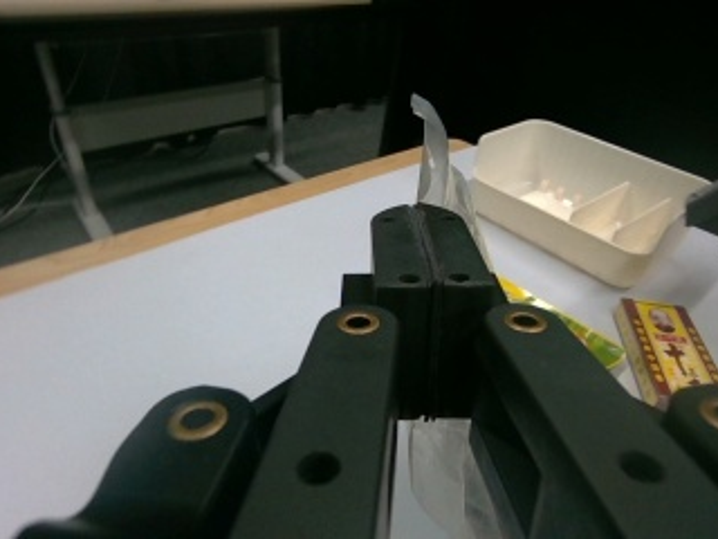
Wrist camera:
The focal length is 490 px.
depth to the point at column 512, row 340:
2.9 in
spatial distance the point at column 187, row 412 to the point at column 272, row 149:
81.8 in
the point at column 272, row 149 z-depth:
80.5 in
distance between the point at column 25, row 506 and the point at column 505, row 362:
12.9 in
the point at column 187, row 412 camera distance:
2.4 in
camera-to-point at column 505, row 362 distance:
2.7 in
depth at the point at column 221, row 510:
2.1 in
